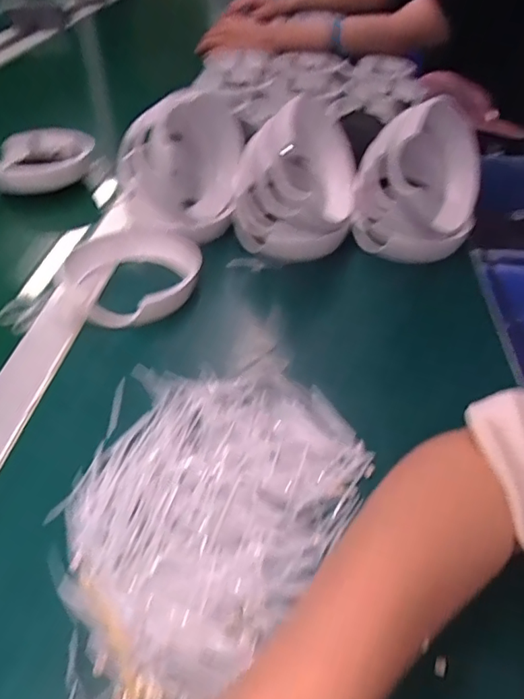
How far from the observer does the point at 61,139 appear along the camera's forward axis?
65.7 centimetres

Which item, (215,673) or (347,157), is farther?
(347,157)

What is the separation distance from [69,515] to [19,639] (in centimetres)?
8.1

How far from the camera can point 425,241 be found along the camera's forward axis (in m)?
0.512

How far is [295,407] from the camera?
0.376 m

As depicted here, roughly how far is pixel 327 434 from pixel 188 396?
0.100m

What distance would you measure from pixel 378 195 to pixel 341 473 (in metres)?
0.280

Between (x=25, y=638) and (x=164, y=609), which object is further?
(x=25, y=638)

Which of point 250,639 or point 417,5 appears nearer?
point 250,639

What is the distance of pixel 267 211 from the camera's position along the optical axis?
19.64 inches

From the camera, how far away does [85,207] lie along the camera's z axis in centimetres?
69.0

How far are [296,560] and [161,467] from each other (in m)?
0.101

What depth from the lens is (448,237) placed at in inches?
20.12

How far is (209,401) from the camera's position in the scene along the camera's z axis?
1.245ft

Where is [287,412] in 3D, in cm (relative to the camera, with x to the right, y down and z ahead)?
(1.7, 4.4, 37.3)

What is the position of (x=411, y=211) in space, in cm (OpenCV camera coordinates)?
(13.3, -12.3, 48.0)

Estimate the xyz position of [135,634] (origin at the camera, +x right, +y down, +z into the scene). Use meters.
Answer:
(-0.061, 0.138, 0.260)

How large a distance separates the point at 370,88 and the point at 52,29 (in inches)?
35.75

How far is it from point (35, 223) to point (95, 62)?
1.263 m

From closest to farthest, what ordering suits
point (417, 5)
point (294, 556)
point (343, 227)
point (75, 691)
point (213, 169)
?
point (75, 691), point (294, 556), point (343, 227), point (213, 169), point (417, 5)

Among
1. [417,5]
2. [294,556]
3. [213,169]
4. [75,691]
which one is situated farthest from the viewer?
[417,5]

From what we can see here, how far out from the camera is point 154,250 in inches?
20.09

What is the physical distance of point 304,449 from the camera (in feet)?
1.137
